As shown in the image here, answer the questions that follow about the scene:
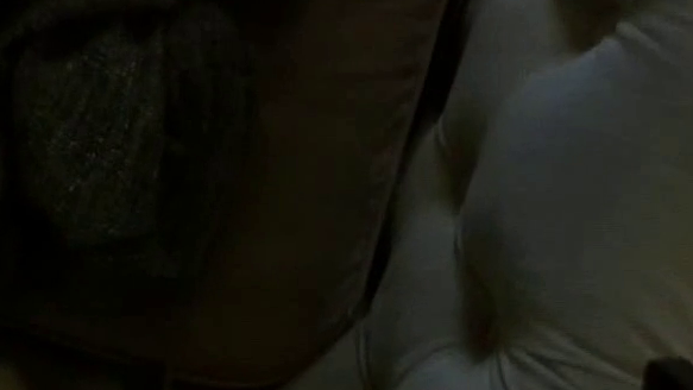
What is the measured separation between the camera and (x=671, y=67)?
0.390 meters

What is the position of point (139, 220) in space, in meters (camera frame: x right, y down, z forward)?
(-0.114, 0.014, 0.472)

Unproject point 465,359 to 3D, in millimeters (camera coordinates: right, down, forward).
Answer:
(59, 83, 438)

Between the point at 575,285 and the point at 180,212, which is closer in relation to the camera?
the point at 575,285

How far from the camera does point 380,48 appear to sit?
614 millimetres

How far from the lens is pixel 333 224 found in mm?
593

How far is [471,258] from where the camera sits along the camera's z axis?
0.470 m

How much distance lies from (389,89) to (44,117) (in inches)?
9.92

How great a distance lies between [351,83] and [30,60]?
0.748 feet

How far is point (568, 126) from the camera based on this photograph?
0.416 meters

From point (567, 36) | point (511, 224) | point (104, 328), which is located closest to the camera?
point (511, 224)

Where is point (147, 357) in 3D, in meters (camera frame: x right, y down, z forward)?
(-0.134, 0.109, 0.570)

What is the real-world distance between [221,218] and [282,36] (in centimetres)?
12.8

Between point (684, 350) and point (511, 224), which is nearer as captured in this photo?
point (684, 350)

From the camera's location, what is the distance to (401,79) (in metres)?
0.623

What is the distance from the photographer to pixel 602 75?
1.350ft

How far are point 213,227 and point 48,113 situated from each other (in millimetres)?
129

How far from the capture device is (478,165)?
1.630 ft

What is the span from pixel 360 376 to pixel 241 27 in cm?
23.7

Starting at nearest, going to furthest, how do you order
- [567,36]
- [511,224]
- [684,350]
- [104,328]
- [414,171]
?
1. [684,350]
2. [511,224]
3. [567,36]
4. [104,328]
5. [414,171]

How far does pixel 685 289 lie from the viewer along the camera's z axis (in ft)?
1.201

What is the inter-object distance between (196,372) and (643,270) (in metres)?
0.317
